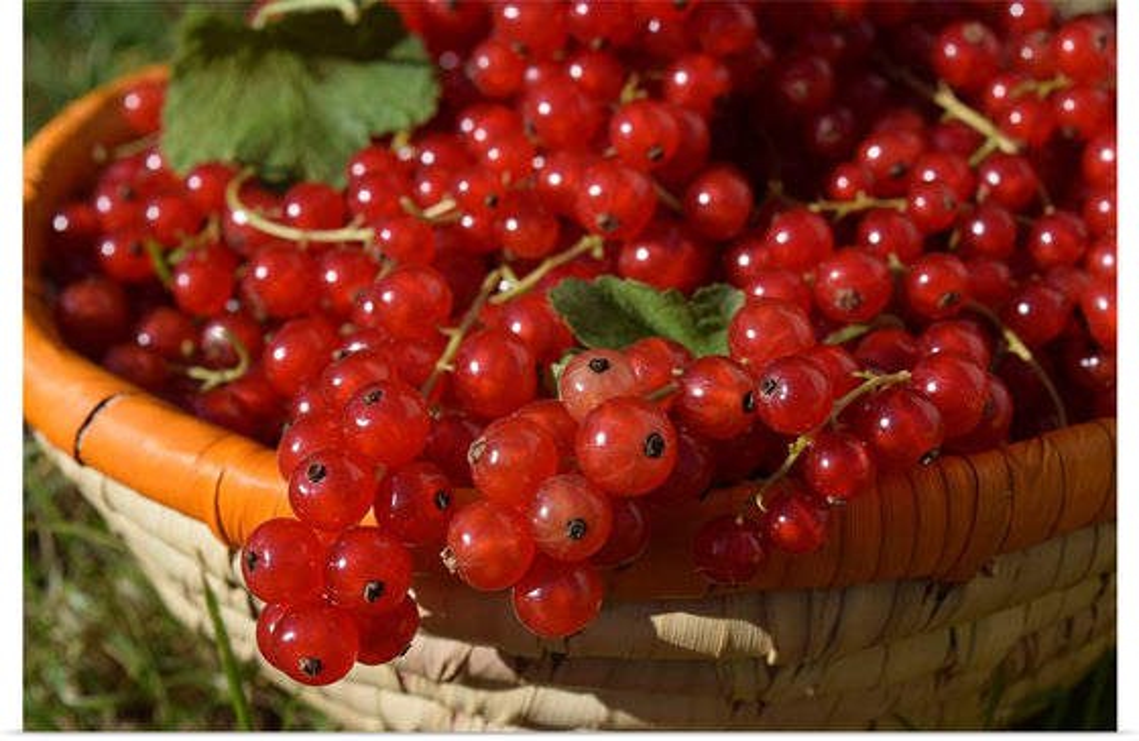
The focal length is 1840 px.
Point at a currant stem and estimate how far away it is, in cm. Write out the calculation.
Location: (830, 418)
Edges: (745, 503), (908, 371)
Apparent size = √((908 - 745)² + (503 - 371)²) = 210 px
Real size ≈ 2.0 cm
Depth = focal length × real size / apparent size = 1840 × 2.0 / 210 = 17.5 cm
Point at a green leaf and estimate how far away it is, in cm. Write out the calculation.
Location: (645, 314)
Edges: (550, 302), (731, 318)
Apparent size = √((731 - 550)² + (318 - 302)²) = 182 px
Real size ≈ 2.0 cm
Depth = focal length × real size / apparent size = 1840 × 2.0 / 182 = 20.2 cm
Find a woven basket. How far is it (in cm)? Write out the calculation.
Location: (660, 638)
Edges: (41, 442), (1091, 662)
Apparent size = √((1091 - 41)² + (662 - 442)²) = 1073 px
Real size ≈ 11.7 cm
Depth = focal length × real size / apparent size = 1840 × 11.7 / 1073 = 20.1 cm
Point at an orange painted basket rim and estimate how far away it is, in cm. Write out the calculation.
Location: (253, 489)
Edges: (25, 343), (1099, 522)
Apparent size = √((1099 - 25)² + (522 - 343)²) = 1089 px
Real size ≈ 11.6 cm
Depth = focal length × real size / apparent size = 1840 × 11.6 / 1089 = 19.6 cm
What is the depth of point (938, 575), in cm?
19.5
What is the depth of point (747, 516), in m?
0.182
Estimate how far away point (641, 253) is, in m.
0.211
